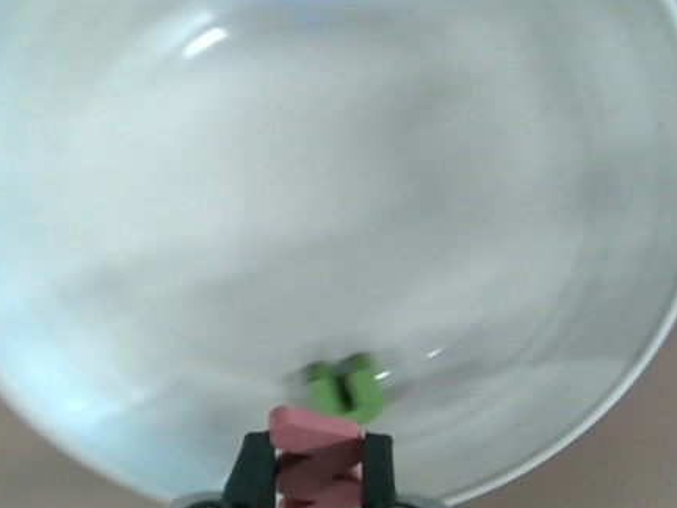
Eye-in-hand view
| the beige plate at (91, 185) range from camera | 168 mm |
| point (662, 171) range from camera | 152 mm |
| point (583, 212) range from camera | 168 mm |
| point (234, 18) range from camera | 149 mm |
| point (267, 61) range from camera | 154 mm |
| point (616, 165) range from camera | 158 mm |
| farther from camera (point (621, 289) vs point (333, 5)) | point (621, 289) |
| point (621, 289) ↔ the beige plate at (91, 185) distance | 151 mm |
